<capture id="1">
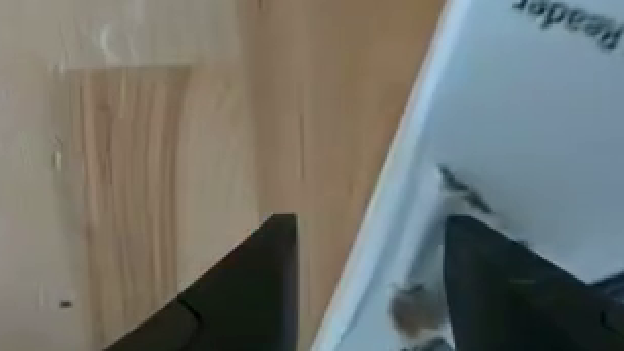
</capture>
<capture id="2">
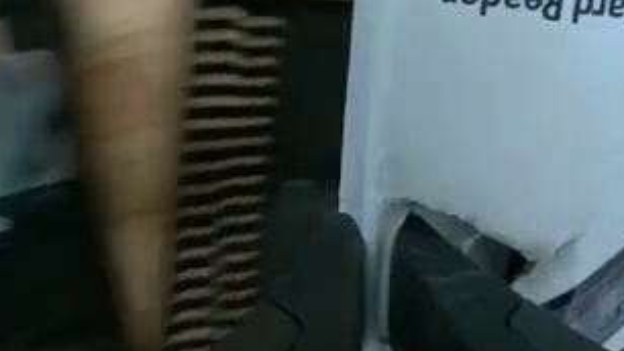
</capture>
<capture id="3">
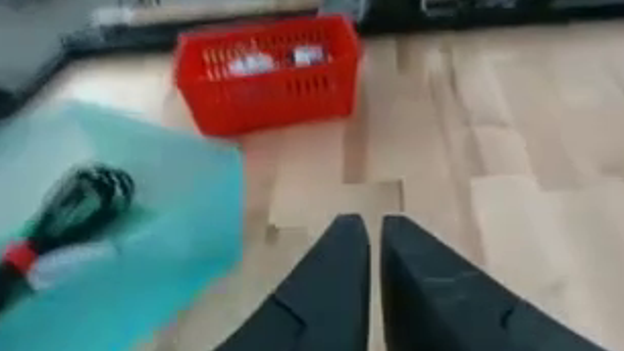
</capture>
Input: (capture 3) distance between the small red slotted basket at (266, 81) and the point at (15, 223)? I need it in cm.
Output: ~22.5 centimeters
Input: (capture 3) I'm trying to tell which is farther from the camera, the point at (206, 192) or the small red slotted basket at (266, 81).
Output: the small red slotted basket at (266, 81)
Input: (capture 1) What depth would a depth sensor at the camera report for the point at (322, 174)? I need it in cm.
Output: ~16.6 centimeters
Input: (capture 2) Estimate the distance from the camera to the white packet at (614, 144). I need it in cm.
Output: ~10.8 centimeters
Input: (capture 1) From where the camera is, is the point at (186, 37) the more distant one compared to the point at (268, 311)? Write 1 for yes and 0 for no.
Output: 1
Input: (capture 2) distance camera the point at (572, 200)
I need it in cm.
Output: ~10.9 centimeters
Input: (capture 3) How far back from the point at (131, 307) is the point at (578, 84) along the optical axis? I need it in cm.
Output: ~26.7 centimeters
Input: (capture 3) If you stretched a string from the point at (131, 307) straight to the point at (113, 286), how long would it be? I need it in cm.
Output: ~2.0 centimeters
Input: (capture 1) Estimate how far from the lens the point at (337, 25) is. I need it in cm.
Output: ~15.3 centimeters
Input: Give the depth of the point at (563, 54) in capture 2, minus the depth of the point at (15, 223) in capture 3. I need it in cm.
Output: -36.9 centimeters
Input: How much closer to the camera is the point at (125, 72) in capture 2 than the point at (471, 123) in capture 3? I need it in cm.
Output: 30.6 centimeters
